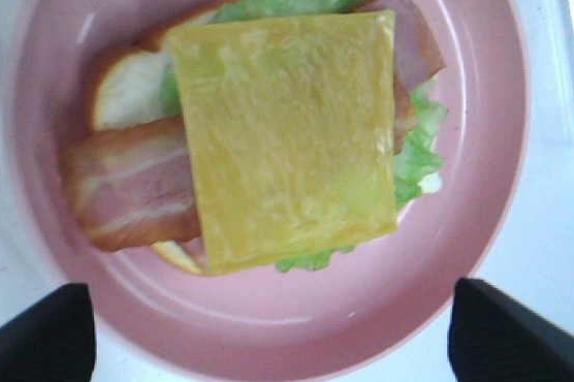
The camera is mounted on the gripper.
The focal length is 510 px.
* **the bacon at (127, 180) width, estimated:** 4.5 cm.
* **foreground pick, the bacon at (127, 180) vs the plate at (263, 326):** The bacon.
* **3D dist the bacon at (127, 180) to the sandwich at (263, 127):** 5.0 cm.
